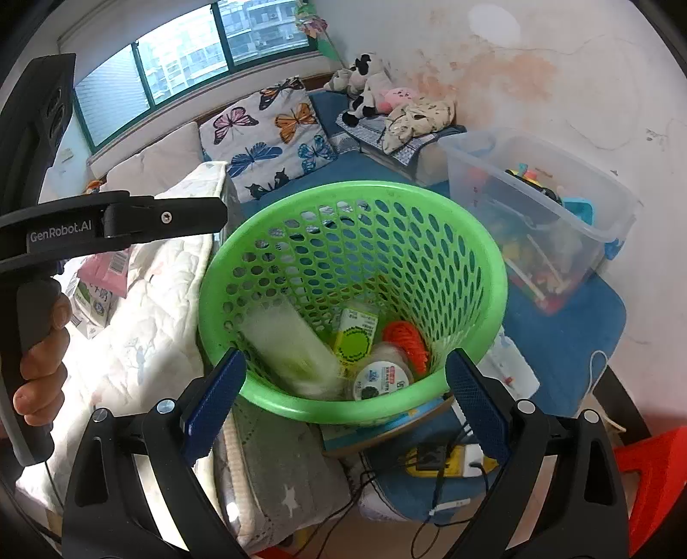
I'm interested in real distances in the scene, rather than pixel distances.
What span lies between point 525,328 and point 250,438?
0.505 metres

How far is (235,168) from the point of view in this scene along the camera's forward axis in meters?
1.034

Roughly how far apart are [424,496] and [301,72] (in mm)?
2259

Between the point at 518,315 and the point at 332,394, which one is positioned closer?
the point at 332,394

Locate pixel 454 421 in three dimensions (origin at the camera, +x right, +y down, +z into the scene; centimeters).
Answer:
(18.1, 23.3, 36.3)

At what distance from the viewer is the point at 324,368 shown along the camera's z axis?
263 mm

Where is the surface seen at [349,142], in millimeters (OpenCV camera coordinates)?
(31, -705, 1238)

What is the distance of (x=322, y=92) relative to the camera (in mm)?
1091

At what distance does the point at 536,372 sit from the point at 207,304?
1.678ft

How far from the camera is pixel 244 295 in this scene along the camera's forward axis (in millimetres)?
266

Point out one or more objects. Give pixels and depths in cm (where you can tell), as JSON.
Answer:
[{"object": "green perforated basket", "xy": [480, 244], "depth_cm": 21.3}, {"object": "orange net", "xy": [406, 337]}, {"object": "power strip", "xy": [454, 470], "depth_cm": 29.2}, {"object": "green drink carton", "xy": [356, 334], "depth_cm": 35.3}, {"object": "round lid", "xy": [378, 379], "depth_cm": 32.1}, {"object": "pale paper cup", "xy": [292, 344], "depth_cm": 25.9}]

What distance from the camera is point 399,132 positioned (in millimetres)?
781

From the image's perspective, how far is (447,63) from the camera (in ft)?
2.134

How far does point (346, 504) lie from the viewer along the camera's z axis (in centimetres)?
30.1

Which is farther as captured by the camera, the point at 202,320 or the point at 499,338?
the point at 499,338

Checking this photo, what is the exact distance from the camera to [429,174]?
814mm

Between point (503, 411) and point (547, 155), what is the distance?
749 mm

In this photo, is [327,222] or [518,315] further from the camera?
[518,315]
